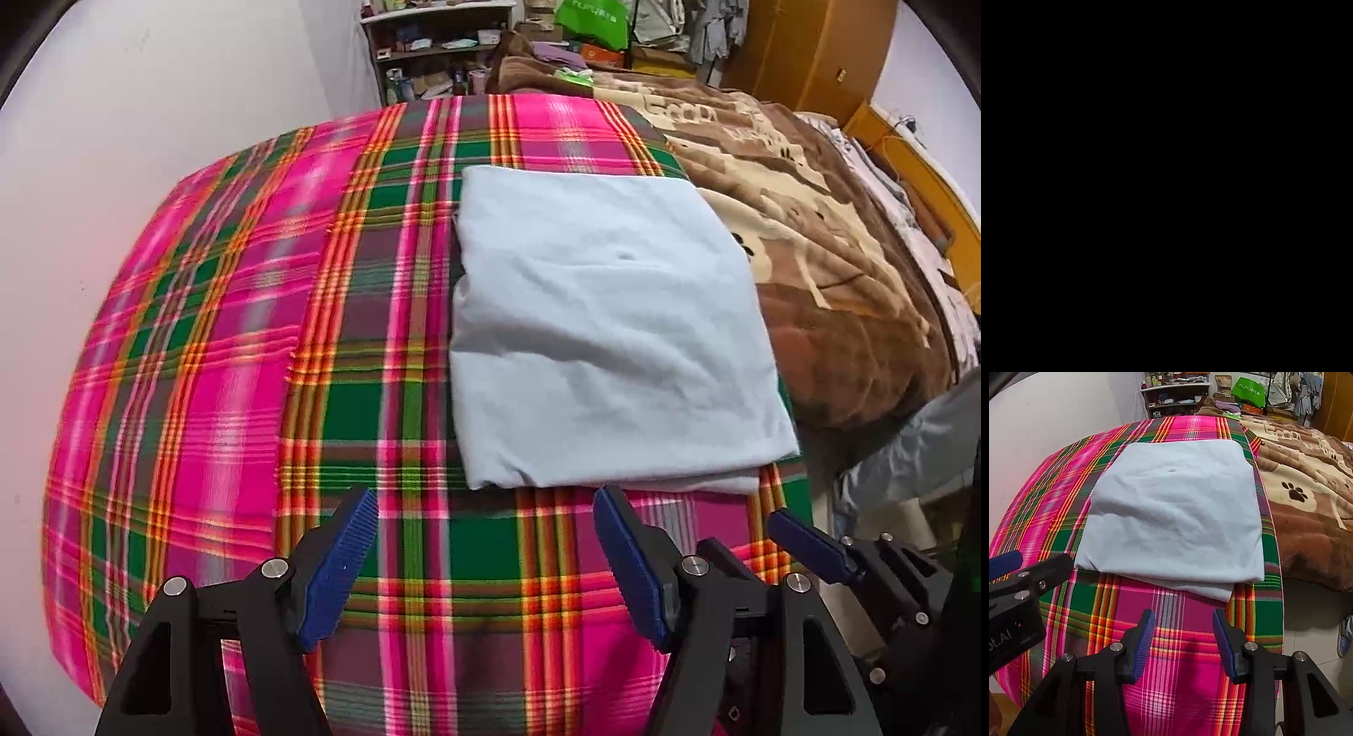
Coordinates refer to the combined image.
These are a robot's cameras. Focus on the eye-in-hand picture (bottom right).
Which object, the pale blue garment seen at <1174, 520> or pixel <1255, 472>, has more distance to the camera?
pixel <1255, 472>

If I'm looking through this camera, how far away is pixel <1190, 533> (meters)?
0.172

Who's closer to the camera, pixel <1140, 667> or pixel <1190, 682>?
pixel <1140, 667>

What distance separates pixel <1268, 530> from the camera (meters)?
0.186

Estimate depth: pixel <1247, 518>. (in meters)
0.166

what is distance of pixel <1114, 650> to the camera
(in meters)
0.074

Compute the norm of the vector from the pale blue garment seen at <1174, 520> to pixel <1190, 682>. (in meters)
0.164

